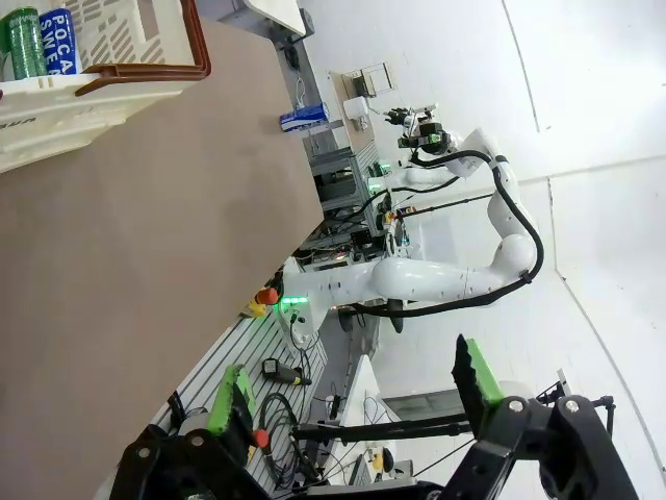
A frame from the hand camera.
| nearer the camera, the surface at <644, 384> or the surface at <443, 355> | the surface at <644, 384> |
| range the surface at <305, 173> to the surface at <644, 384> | 10.2 feet |
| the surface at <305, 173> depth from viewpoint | 3.6 feet |
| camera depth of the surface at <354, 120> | 8.4 feet |
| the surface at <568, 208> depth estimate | 12.1 feet |
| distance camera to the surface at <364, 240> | 9.9 feet |
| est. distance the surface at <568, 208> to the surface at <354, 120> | 9.1 feet |
